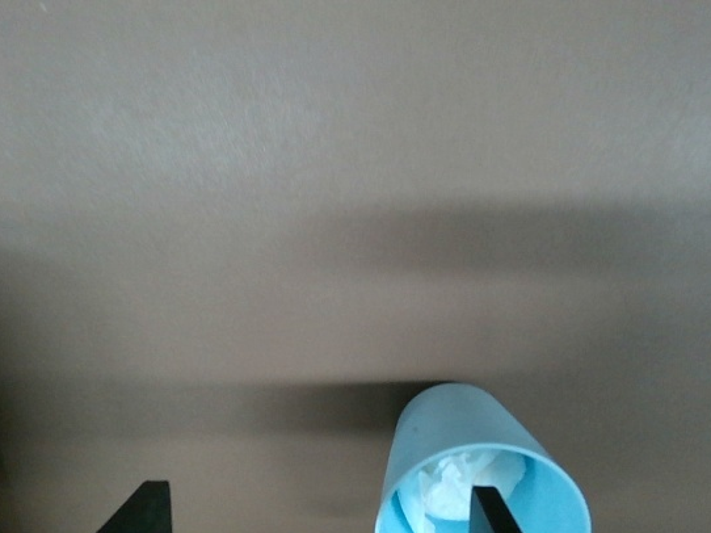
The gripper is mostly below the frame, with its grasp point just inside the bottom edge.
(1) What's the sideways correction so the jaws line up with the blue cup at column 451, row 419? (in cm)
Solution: 4.9cm right
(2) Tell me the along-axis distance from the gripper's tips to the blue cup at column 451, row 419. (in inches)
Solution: 1.5in
